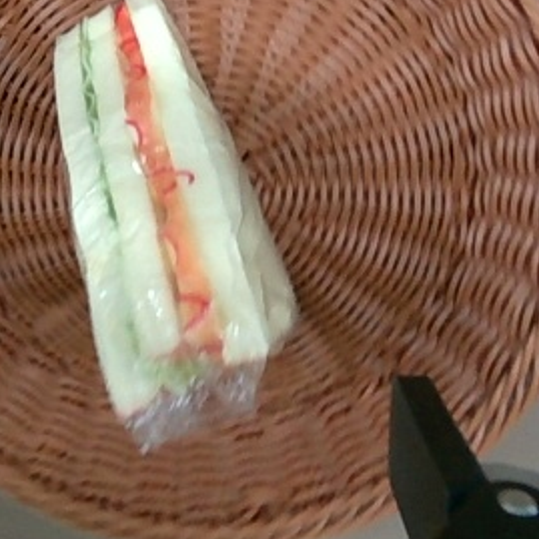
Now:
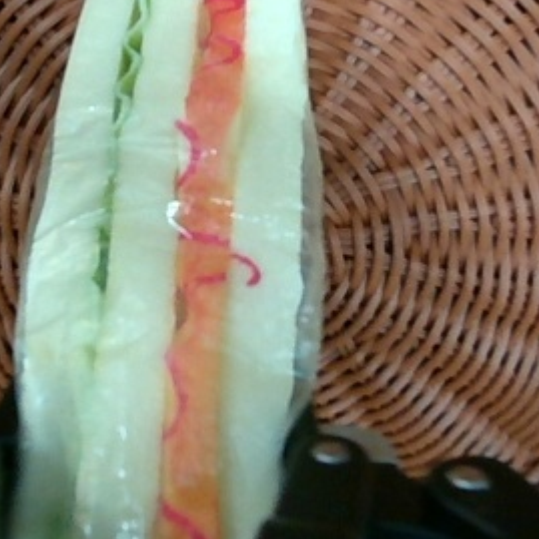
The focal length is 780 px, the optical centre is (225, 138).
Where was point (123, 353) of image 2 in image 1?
[133, 240]
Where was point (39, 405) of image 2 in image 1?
[92, 284]
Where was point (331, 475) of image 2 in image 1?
on the gripper
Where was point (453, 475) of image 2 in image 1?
on the gripper
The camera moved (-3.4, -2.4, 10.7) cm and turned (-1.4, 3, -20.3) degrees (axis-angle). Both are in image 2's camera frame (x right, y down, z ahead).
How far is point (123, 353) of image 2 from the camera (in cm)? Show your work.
In image 1: (133, 240)
Lens distortion: small
Without the rotation = (133, 240) rotated by (1.4, -3, 20.3) degrees = (66, 176)
Parallax in y = 176 - 353 = -177 px
Pixels from centre = 176 - 138 = 38 px
Depth = (focal length * move down - pixels from centre * move ahead) / parallax = (780 * (-2.4) - 38 * 10.7) / (-177) = (-1872 - 406.6) / (-177) = -2278.6 / (-177) = 12.9 cm
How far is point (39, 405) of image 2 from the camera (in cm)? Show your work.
In image 1: (92, 284)
Lens distortion: small
Without the rotation = (92, 284) rotated by (1.4, -3, 20.3) degrees = (11, 204)
Parallax in y = 204 - 405 = -201 px
Pixels from centre = 204 - 138 = 66 px
Depth = (focal length * move down - pixels from centre * move ahead) / parallax = (780 * (-2.4) - 66 * 10.7) / (-201) = (-1872 - 706.2) / (-201) = -2578.2 / (-201) = 12.8 cm
